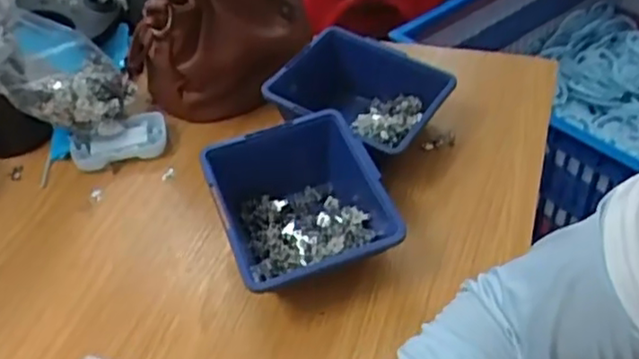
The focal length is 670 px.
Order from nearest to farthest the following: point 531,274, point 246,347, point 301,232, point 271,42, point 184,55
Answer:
point 531,274 → point 246,347 → point 301,232 → point 184,55 → point 271,42

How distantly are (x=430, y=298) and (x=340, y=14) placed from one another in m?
1.03

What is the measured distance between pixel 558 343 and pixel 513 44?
1.28m

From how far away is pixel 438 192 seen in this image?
0.56 m

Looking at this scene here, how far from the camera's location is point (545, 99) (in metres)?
0.63

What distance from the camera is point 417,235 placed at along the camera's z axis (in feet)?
1.73

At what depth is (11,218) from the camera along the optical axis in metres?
0.59

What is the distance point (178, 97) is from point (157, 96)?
43 mm

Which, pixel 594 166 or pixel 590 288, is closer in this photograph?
pixel 590 288

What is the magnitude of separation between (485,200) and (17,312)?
1.252 ft

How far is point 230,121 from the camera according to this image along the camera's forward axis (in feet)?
2.13

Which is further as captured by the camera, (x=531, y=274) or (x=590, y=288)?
(x=531, y=274)

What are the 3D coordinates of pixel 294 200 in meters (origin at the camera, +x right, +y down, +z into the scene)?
(-0.021, 0.018, 0.556)

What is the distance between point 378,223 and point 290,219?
0.244ft

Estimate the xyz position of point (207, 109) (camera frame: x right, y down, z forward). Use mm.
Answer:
(-108, -68, 643)

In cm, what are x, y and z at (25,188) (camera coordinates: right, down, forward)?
(-27.2, 0.8, 61.7)

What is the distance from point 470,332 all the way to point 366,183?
198 mm

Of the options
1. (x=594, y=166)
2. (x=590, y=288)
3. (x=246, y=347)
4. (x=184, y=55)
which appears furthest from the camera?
(x=594, y=166)

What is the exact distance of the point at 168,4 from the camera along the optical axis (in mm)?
559

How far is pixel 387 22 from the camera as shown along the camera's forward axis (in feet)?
5.03

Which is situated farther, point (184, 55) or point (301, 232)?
point (184, 55)

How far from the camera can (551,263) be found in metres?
0.35

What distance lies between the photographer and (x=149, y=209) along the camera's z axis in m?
0.58
